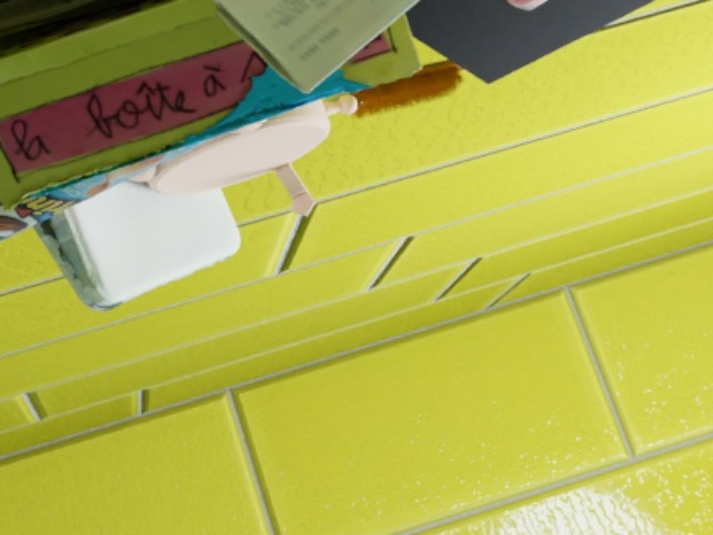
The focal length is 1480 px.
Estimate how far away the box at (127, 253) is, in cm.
103.3
